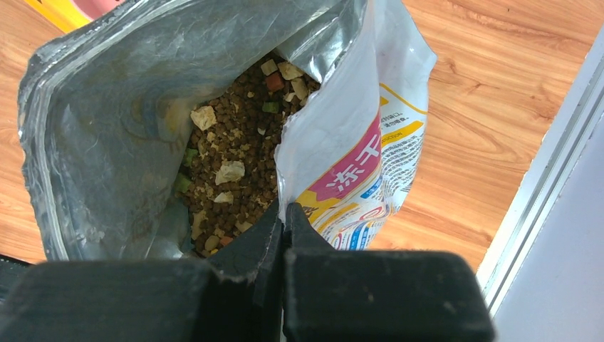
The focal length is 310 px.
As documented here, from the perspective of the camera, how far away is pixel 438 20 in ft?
1.155

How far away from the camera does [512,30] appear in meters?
0.350

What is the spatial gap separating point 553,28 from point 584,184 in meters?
0.210

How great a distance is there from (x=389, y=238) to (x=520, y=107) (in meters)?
0.227

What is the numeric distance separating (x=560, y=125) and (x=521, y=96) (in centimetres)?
6.6

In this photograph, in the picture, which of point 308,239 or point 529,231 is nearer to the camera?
point 308,239

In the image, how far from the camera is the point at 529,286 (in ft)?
1.437

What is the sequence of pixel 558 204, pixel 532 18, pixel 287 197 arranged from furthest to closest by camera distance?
1. pixel 558 204
2. pixel 532 18
3. pixel 287 197

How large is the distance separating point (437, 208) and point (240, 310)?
39.6cm

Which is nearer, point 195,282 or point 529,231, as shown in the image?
point 195,282

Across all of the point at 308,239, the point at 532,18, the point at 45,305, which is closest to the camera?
the point at 45,305

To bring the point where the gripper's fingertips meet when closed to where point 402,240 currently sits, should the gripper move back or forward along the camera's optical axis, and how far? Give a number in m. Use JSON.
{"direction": "forward", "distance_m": 0.259}

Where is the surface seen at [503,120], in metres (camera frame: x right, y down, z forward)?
(0.250, -0.060, 0.370)

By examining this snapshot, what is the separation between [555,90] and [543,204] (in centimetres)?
16.0

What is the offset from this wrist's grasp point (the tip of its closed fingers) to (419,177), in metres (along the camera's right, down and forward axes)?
(0.161, -0.007, 0.241)

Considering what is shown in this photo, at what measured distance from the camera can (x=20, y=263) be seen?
1.469 ft

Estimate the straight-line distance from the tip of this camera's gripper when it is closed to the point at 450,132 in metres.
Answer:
0.306

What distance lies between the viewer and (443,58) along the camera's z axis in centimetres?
36.0

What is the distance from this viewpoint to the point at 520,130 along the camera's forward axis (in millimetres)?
372

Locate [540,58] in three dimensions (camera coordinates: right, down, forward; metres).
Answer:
(0.283, -0.130, 0.354)

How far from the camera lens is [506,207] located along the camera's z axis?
39.3 centimetres

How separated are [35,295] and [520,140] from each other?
45.9 cm

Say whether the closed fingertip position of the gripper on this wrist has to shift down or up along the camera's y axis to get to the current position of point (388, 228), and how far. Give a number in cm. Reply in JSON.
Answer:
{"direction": "down", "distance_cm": 6.0}

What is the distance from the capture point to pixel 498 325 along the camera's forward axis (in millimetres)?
467

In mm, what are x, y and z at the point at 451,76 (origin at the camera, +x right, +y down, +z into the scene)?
(182, -111, 364)

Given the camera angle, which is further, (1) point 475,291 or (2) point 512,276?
(2) point 512,276

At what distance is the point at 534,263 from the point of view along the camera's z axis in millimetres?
443
